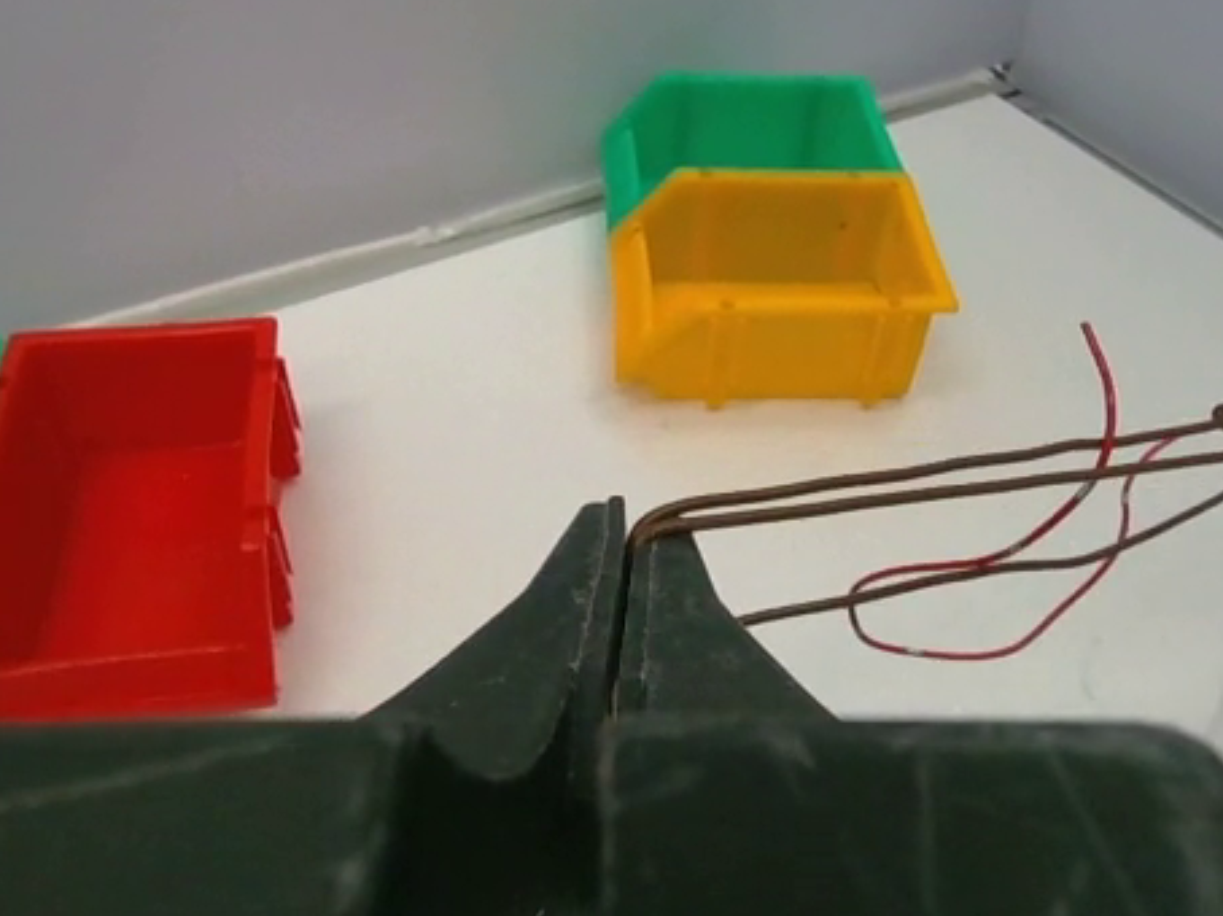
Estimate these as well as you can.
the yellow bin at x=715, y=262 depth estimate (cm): 65.3
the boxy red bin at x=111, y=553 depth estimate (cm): 49.1
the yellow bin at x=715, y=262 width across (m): 0.186
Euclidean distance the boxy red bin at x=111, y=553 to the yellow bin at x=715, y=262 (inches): 14.5
